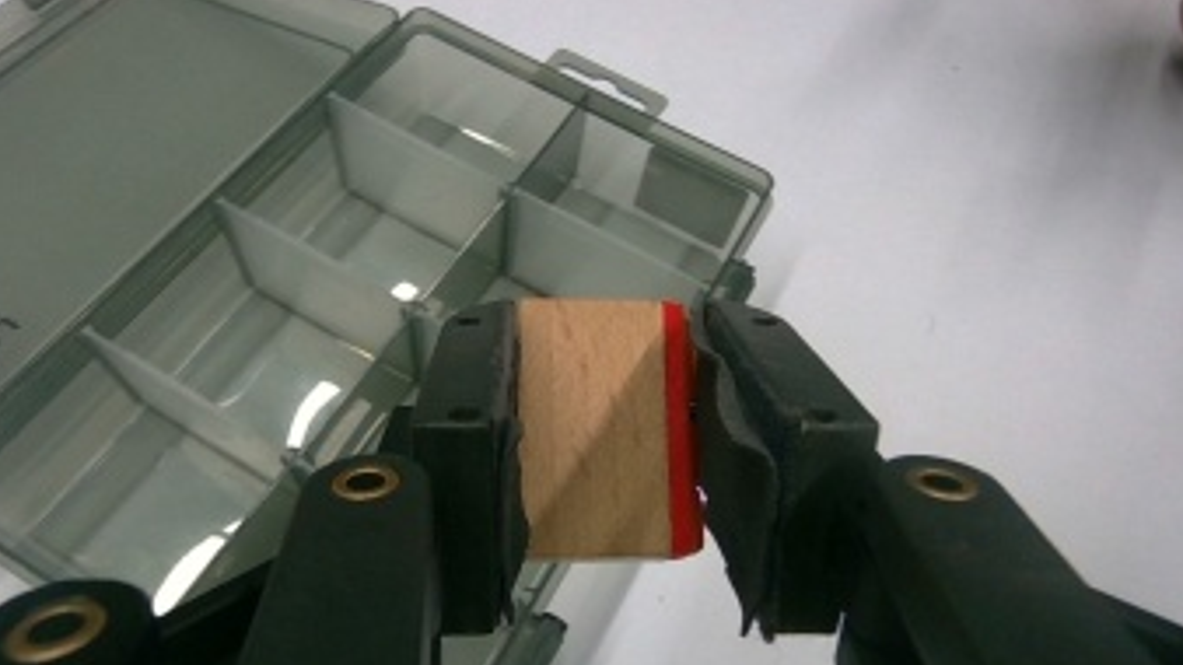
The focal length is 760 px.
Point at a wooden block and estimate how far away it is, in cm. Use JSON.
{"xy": [610, 498], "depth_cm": 9.8}
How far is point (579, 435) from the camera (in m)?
0.101
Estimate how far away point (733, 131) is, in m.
0.294
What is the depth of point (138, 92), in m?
0.263
